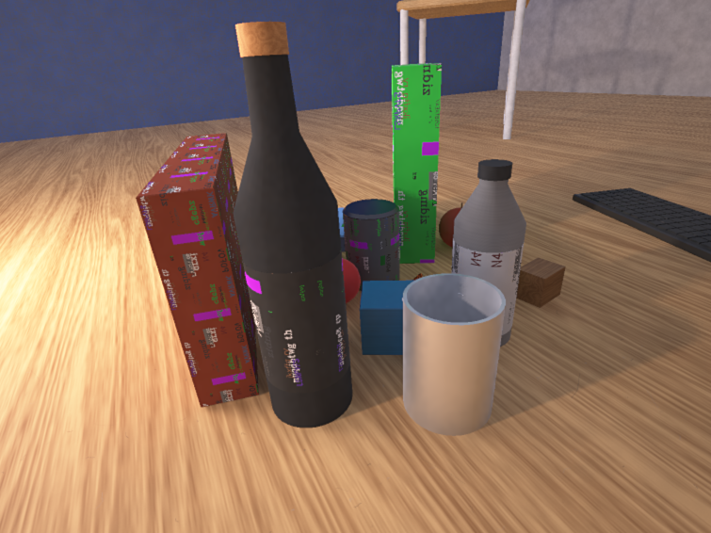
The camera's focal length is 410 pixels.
Check whether the distance from the camera to the block seen at (540,282) exceeds 0.78 m.
(A) No (B) Yes
A

The bottle seen at (290,245) and the can seen at (373,238): which one is nearer to the camera?
(A) the can (B) the bottle
B

Work out whether the surface at (316,336) or the surface at (512,275) is the more distant one.
(A) the surface at (316,336) (B) the surface at (512,275)
B

The surface at (428,201) is it farther from camera than the surface at (22,431)?
(A) No (B) Yes
B

Let me know the depth of the surface at (437,476).
(A) 0.300 m (B) 0.176 m
A

Hey, which is nearer the camera, the surface at (78,10) or the surface at (472,398)?
(A) the surface at (78,10) (B) the surface at (472,398)
B

Work out how far the block seen at (540,282) is from the can seen at (373,238).
(A) 0.321 m (B) 0.205 m (C) 0.501 m
B

How far do you reckon the surface at (22,431) is from the bottle seen at (290,245)?
(A) 1.242 m (B) 0.786 m (C) 0.315 m (D) 0.498 m
C

